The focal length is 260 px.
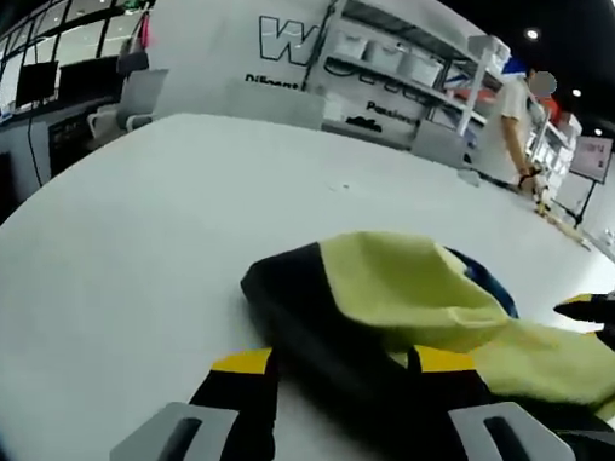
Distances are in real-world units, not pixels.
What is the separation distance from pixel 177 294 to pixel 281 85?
8.298 ft

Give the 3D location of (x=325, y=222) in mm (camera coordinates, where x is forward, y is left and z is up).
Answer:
(296, -20, 10)

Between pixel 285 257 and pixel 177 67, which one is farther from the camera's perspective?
pixel 177 67

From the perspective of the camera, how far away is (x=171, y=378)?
0.354 feet

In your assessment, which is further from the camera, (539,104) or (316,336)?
(539,104)

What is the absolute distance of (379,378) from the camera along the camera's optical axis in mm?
101

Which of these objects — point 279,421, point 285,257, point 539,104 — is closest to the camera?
point 279,421

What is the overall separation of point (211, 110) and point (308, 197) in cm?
234.1

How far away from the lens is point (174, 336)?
131 mm

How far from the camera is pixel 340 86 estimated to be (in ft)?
7.539

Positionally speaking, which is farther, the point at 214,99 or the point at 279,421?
the point at 214,99

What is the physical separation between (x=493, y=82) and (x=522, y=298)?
3.047m

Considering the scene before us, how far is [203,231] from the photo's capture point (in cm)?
23.0

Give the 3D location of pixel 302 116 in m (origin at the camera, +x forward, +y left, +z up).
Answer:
(1.050, 0.035, 0.497)

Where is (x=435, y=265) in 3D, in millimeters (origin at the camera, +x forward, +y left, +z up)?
(140, -76, -21)

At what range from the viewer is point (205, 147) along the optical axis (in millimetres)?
469

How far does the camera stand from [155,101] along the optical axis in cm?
143.8

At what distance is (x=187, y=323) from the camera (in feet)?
0.466

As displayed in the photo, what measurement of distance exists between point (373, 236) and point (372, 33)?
2805 mm

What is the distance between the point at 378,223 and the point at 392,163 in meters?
0.457

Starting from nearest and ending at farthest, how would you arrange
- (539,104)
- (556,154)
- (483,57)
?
1. (539,104)
2. (483,57)
3. (556,154)

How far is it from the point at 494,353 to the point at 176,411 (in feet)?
0.534

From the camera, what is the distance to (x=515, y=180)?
116.5 cm
